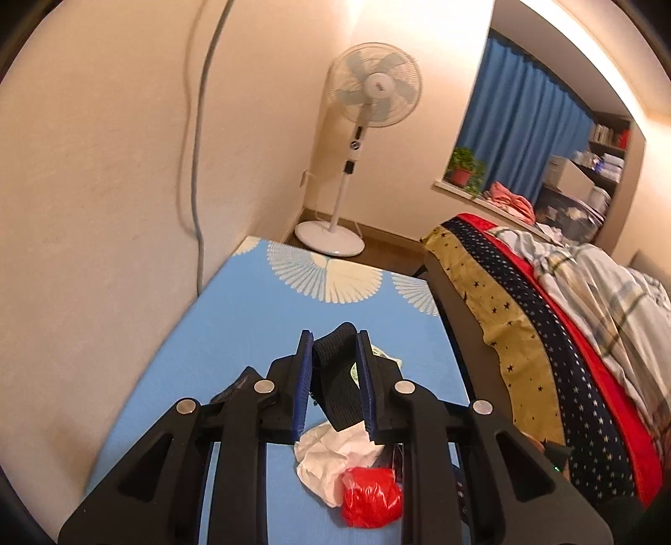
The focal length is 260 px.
Query: Is the spot at <438, 180> in front of the spot at <263, 119>, as seen from the camera? True or false?
Result: false
Query: Is the spot at <383, 192> in front of the spot at <291, 92>, as seen from the camera? True or false?
Result: false
Query: Is the spot at <421, 303> in front of the spot at <301, 230>, as seen from the camera? True or false?
Result: true
Query: Depth estimate for the spot at <447, 73>, please.
Result: 106.1 centimetres
